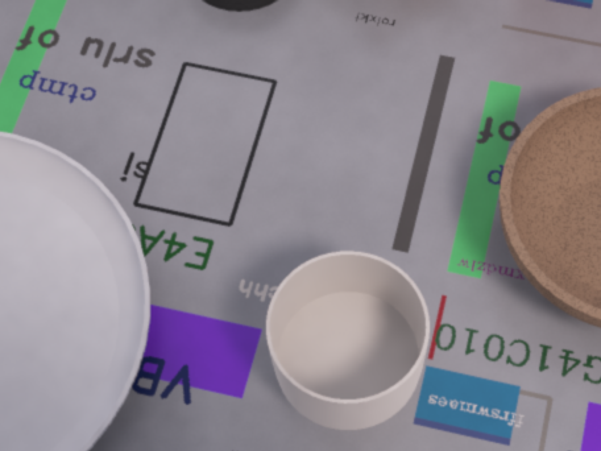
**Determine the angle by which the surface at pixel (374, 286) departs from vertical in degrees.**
2 deg

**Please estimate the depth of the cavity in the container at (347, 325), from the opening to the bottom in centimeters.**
4.0 cm

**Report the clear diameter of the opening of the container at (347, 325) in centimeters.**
6.8 cm

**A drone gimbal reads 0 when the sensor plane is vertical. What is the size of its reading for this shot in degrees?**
63 deg

